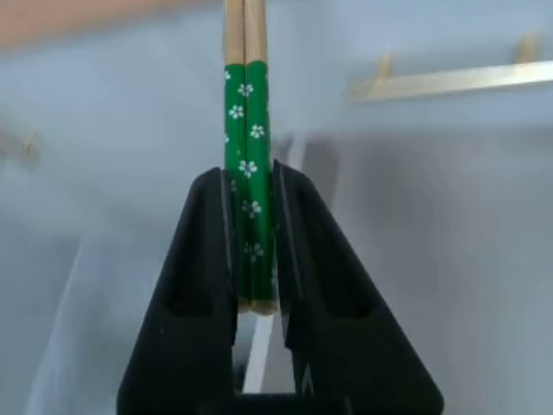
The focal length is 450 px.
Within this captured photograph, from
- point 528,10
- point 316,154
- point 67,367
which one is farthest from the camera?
point 67,367

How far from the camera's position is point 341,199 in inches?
25.62

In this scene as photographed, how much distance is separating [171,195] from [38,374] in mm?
829

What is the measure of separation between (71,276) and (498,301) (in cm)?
111.5

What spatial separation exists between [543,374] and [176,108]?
1.572 ft

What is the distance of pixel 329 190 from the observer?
2.037 feet

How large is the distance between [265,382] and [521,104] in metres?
0.34

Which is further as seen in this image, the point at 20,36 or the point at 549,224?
the point at 549,224

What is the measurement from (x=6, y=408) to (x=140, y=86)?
111.1 centimetres

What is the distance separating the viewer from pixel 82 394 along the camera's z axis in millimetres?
1137

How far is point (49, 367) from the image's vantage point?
1.21 metres

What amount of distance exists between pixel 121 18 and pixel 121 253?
1.01 m

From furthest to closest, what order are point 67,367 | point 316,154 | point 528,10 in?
point 67,367, point 316,154, point 528,10

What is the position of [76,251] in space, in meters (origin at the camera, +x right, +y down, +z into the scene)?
(-0.590, 0.132, 1.278)

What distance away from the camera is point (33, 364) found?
1.19 m

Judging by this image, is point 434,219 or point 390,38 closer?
point 390,38

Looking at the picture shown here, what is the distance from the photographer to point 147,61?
0.40 metres

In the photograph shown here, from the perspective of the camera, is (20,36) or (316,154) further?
(316,154)

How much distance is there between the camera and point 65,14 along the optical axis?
1.114 feet

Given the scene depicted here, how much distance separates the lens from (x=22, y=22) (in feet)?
1.19

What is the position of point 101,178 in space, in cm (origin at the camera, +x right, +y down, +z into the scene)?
(-29.3, -4.9, 72.7)

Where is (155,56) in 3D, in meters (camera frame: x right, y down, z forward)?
(-0.108, -0.135, 0.389)

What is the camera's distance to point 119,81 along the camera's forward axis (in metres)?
0.43
